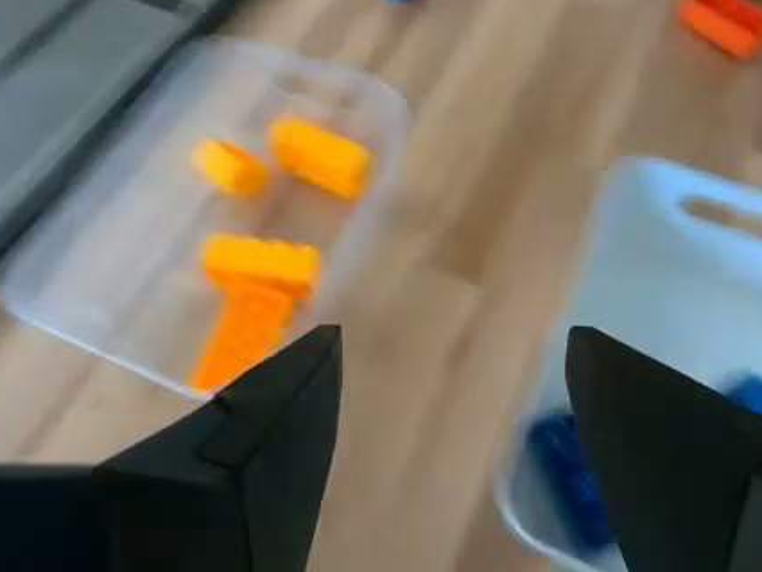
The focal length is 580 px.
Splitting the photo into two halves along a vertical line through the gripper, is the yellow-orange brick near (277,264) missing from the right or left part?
Right

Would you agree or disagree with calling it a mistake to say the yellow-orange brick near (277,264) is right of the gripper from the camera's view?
Agree

